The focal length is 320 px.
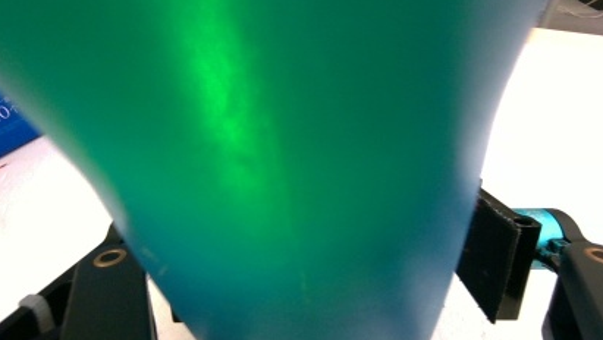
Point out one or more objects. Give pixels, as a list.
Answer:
- bottle [295,139]

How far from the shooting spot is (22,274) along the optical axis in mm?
176

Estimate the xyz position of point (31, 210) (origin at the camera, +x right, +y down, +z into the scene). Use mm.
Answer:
(-181, 27, 210)

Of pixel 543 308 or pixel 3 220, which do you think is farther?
pixel 3 220

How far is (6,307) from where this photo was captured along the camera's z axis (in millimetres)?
163

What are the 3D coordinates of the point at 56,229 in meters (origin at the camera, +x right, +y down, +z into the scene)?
(-0.153, 0.037, 0.196)

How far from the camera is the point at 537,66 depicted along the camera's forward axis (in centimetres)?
26.7

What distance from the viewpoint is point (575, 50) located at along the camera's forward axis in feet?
0.92

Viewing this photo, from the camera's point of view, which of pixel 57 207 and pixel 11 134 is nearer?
pixel 57 207

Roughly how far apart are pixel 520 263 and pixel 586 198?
0.461ft

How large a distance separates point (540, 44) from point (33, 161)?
0.45 m

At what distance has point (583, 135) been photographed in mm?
206

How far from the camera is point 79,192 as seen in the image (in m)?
0.22

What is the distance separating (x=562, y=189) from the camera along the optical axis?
0.586 feet

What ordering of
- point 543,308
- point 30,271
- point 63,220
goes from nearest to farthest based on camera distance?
1. point 543,308
2. point 30,271
3. point 63,220

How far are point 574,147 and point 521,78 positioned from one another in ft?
0.28

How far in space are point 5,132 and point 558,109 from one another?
422 mm

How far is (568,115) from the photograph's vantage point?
221 mm
